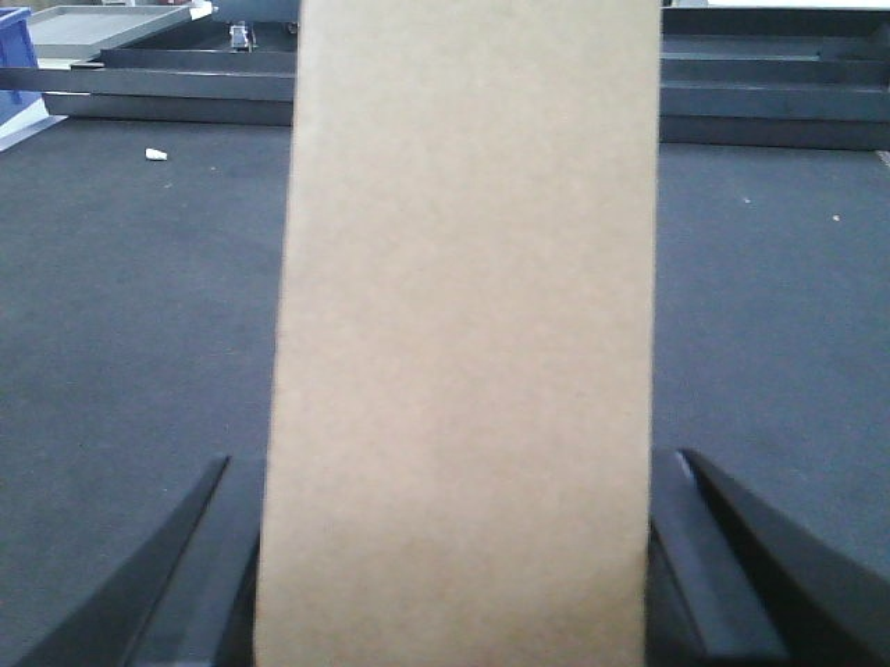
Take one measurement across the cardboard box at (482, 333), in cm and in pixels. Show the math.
Actual size ~ 4.8 cm
Edges: (277, 329), (652, 337)
Apparent size = sqrt((652 - 277)**2 + (337 - 329)**2) = 375 px
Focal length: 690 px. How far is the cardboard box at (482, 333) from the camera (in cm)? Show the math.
Depth = focal length * actual size / apparent size = 690 * 4.8 / 375 = 8.8 cm
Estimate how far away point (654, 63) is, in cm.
9.2
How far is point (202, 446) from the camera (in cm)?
53.5
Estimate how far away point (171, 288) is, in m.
0.726
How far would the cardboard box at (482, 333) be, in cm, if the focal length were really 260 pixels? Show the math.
Depth = focal length * actual size / apparent size = 260 * 4.8 / 375 = 3.3 cm
